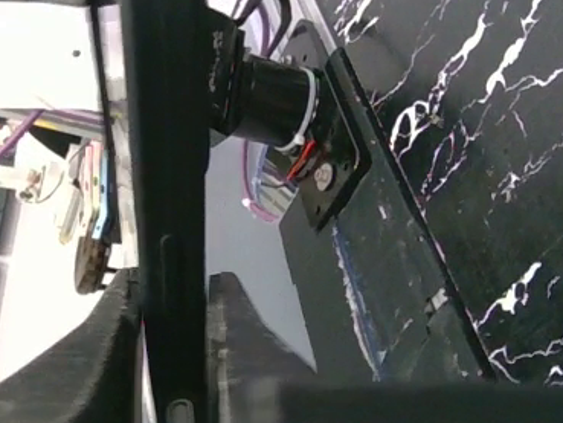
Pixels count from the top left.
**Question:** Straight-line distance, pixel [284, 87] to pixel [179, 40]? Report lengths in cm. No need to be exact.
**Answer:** 39 centimetres.

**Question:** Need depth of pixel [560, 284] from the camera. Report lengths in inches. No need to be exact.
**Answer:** 11 inches.

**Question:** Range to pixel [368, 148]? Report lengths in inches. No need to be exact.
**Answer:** 17 inches.

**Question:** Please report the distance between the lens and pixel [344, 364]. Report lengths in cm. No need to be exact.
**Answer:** 40 centimetres.

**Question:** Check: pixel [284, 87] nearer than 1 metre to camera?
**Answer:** Yep.

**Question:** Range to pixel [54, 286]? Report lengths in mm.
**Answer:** 2355 millimetres.

